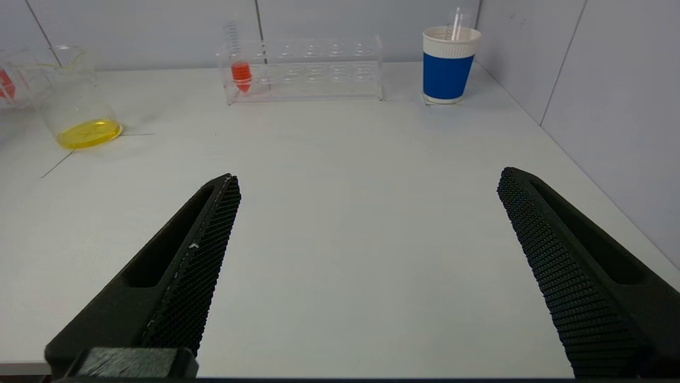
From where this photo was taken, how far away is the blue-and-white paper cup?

450 millimetres

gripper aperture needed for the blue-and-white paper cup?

63 millimetres

